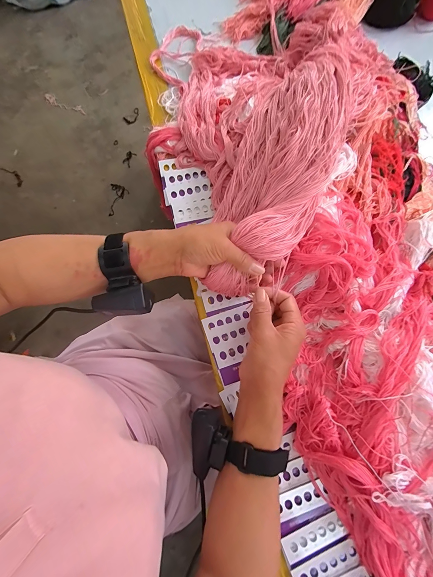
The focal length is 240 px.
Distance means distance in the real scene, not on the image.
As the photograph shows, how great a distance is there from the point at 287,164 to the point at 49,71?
1.740 m

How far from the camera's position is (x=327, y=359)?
0.332 metres

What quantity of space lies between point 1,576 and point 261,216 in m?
0.339

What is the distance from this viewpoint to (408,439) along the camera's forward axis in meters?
0.283

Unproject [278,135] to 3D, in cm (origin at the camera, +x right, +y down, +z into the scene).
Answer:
(8.3, -20.4, 32.6)

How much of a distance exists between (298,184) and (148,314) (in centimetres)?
34.1

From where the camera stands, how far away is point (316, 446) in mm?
308

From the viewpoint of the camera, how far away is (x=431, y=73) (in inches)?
18.31

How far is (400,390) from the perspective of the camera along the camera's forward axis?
282 millimetres

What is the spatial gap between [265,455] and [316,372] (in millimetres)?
125

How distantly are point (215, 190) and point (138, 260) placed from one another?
0.182 metres

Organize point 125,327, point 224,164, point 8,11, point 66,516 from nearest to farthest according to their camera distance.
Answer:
point 66,516 → point 224,164 → point 125,327 → point 8,11

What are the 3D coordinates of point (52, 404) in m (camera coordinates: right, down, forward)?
(-0.132, 0.093, 0.197)

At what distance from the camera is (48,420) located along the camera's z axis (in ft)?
0.617

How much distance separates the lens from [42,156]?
123.2 centimetres

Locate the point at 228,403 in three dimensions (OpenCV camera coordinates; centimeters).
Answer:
(1.7, 15.9, 33.8)

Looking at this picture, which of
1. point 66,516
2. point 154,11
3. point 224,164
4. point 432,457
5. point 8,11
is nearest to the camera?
point 66,516

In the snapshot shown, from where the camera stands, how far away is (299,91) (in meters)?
0.321

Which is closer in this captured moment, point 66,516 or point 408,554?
point 66,516

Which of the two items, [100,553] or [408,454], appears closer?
[100,553]

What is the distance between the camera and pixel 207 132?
399 millimetres

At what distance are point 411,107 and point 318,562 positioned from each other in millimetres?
674
